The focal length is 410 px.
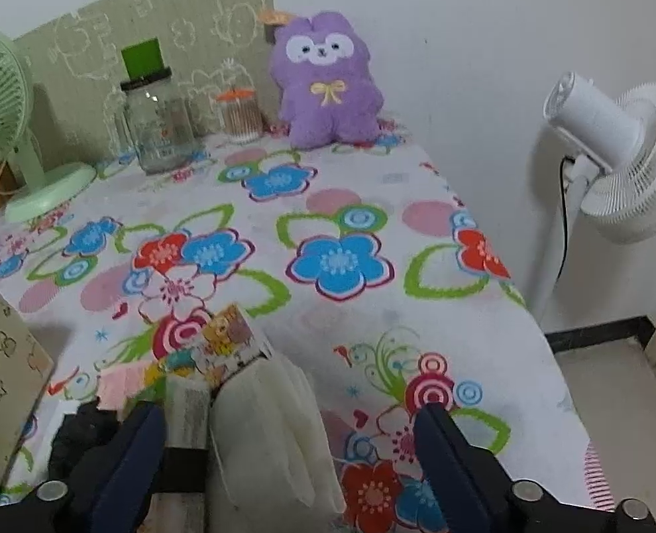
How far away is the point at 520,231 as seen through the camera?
804 millimetres

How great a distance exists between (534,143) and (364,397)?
0.68 metres

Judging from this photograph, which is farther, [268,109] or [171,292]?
[268,109]

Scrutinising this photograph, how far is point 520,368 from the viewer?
8.58 inches

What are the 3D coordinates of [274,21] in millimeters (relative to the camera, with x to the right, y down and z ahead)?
(-70, -366, 525)

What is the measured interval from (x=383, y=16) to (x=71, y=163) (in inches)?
22.64

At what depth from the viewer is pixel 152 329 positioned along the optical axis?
27.3 centimetres

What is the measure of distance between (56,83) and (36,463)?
64.2 centimetres

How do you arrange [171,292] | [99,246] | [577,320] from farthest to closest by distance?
[577,320], [99,246], [171,292]

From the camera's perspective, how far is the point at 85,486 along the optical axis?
0.07m

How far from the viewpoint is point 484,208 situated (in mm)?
768

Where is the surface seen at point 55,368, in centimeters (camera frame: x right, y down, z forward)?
(-20.2, 7.4, 24.8)

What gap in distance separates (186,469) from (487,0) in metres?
0.73

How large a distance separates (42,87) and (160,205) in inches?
16.09

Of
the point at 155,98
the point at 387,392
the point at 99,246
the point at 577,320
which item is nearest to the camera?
the point at 387,392

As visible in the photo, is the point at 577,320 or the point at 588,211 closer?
the point at 588,211

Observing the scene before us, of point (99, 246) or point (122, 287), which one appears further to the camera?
point (99, 246)

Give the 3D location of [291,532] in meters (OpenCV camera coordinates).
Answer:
(-0.010, 0.086, 0.112)

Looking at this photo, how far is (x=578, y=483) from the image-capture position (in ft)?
0.51

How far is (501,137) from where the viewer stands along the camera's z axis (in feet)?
2.23

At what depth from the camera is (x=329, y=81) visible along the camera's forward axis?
49.0 centimetres

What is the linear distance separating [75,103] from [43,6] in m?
0.20

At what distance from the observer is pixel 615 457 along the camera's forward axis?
794 mm
